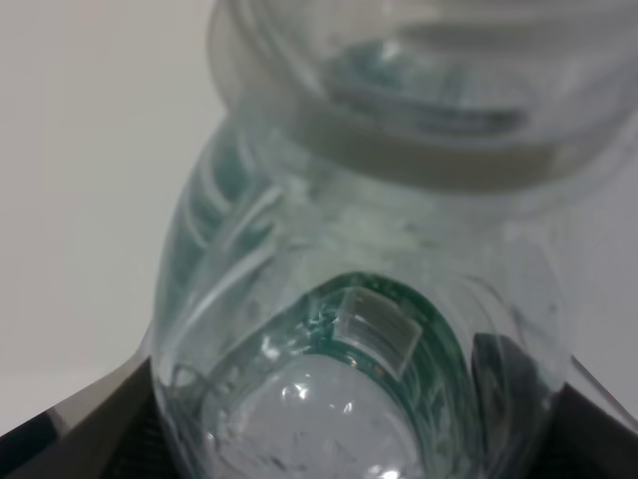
depth reading for the spot at column 125, row 321: 475 mm.
depth order the spot at column 23, row 204 vs the spot at column 599, row 449 - farther: The spot at column 23, row 204.
sensor-to-spot at column 48, row 182 distance: 270 mm.
the spot at column 48, row 182 / the spot at column 53, row 291 distance: 105 mm.
range to the spot at column 83, row 122: 256 mm.
